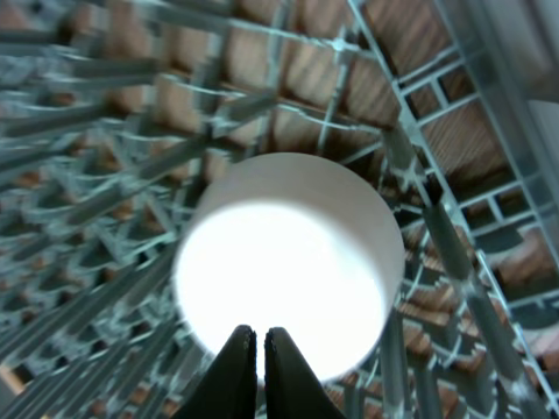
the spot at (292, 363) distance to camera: 7.2 centimetres.
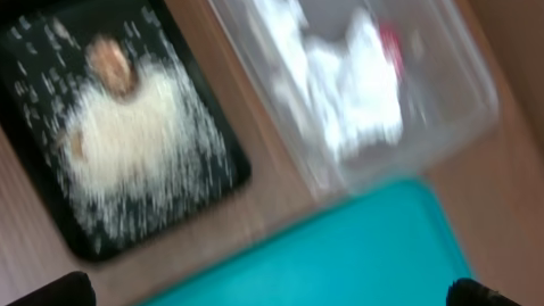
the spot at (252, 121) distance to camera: 41.7 centimetres.
